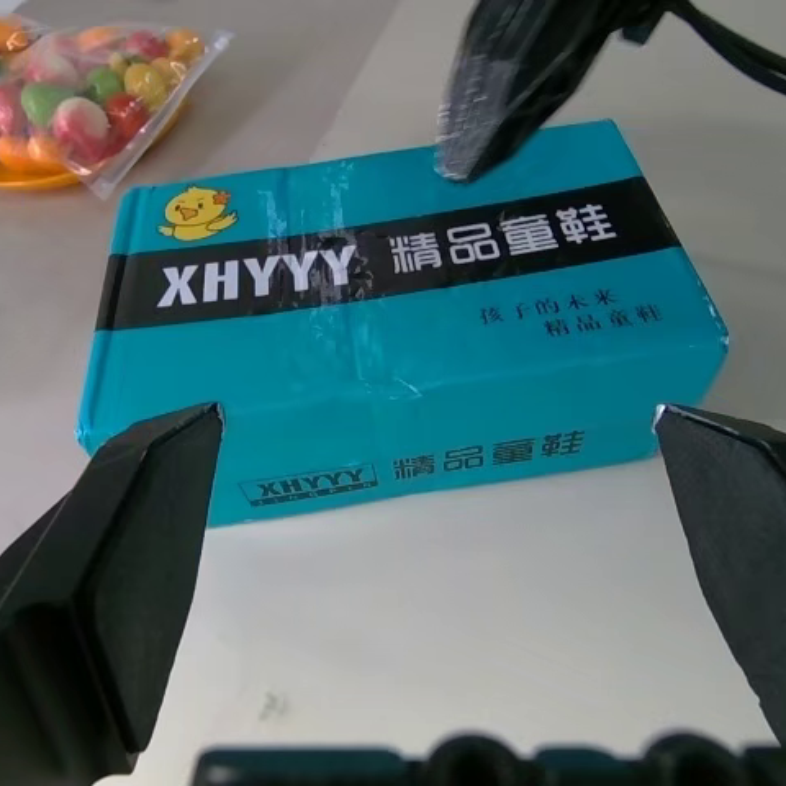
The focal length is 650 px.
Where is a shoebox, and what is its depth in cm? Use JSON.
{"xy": [397, 331], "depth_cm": 20.5}
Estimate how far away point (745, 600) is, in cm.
7.9
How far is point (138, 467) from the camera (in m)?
0.07
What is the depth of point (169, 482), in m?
0.08
